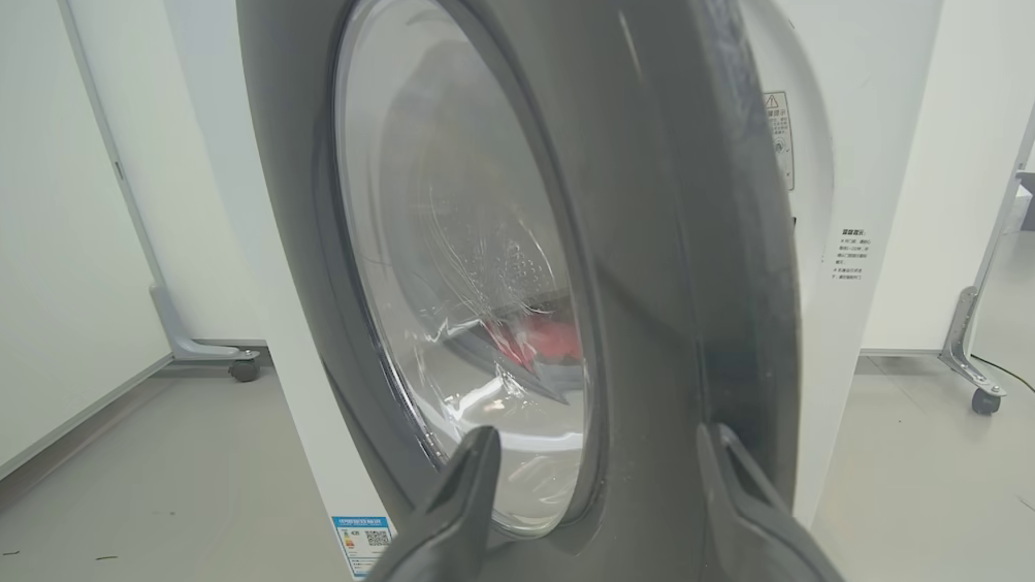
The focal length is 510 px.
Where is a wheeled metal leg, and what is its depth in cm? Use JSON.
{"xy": [991, 392], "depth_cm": 98.8}
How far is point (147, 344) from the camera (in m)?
1.065
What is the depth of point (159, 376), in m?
1.201
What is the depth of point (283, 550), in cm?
71.1
